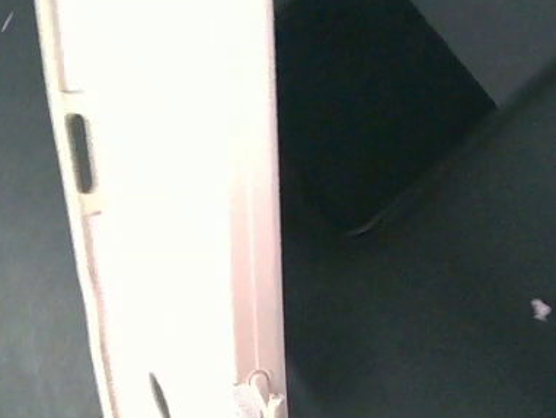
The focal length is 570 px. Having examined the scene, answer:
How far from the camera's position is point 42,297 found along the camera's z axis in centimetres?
19.4

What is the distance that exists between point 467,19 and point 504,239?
0.071 metres

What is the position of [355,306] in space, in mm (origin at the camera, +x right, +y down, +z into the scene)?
(25, 32, 186)

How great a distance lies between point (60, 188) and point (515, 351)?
0.163 m

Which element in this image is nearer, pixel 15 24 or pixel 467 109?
pixel 467 109

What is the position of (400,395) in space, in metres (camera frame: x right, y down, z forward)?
(0.040, 0.060, 0.181)

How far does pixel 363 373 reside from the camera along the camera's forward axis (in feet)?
0.601

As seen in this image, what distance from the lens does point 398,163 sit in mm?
184

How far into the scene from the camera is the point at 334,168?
186 millimetres

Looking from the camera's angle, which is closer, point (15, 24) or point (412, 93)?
point (412, 93)

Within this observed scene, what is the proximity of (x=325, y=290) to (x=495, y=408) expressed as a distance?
66 mm

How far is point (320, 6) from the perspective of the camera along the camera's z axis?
0.193m

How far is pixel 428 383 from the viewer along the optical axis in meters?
0.181

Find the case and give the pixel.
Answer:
(168, 166)

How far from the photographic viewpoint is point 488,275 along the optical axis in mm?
185

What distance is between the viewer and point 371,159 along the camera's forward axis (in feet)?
0.604

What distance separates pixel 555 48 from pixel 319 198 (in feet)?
0.285
